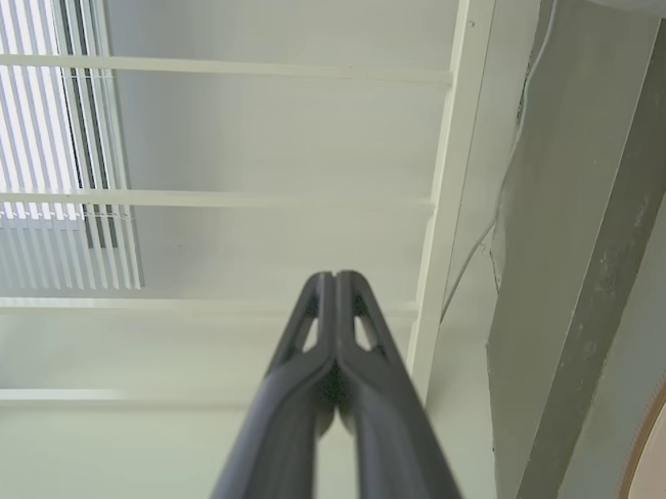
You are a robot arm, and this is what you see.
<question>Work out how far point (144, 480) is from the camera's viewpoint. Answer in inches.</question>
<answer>around 36.4 in</answer>
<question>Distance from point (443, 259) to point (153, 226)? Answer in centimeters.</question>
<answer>around 58.7 cm</answer>
